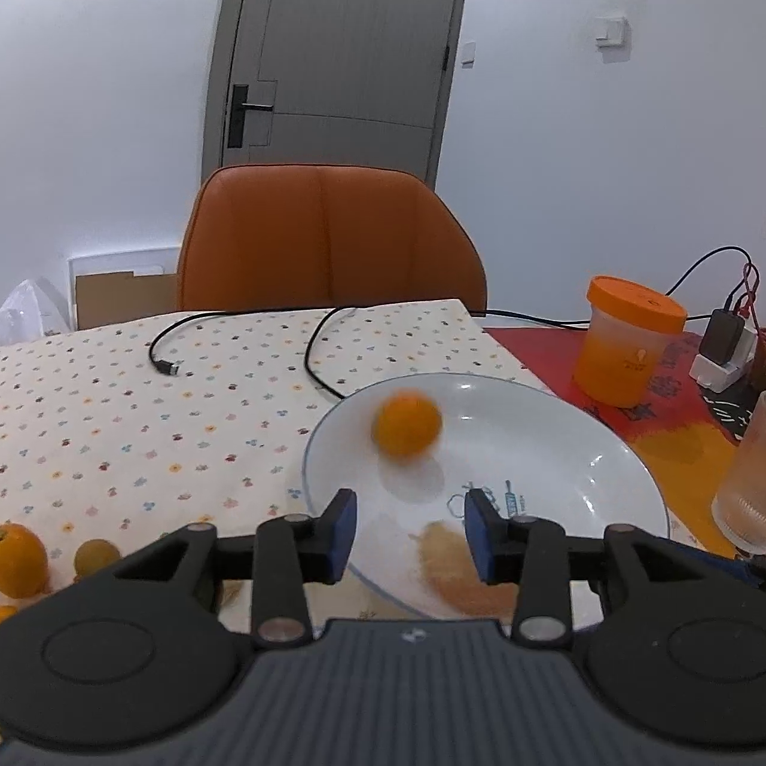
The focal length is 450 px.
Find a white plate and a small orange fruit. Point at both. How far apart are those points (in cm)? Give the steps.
White plate: at (585, 467), depth ≈ 28.0 cm
Small orange fruit: at (407, 427), depth ≈ 26.1 cm
Difference in the image plane ≈ 12.3 cm
Depth difference = 28.0 - 26.1 = 1.9 cm
Distance = √(difference in the image plane² + depth difference²) = √(12.3² + 1.9²) = 12.4 cm
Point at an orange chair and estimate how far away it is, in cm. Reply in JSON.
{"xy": [328, 240], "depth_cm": 61.8}
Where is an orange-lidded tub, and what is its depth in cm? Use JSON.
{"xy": [627, 342], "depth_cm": 37.0}
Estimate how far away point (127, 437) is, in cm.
26.2
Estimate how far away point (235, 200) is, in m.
0.493
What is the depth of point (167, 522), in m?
0.212
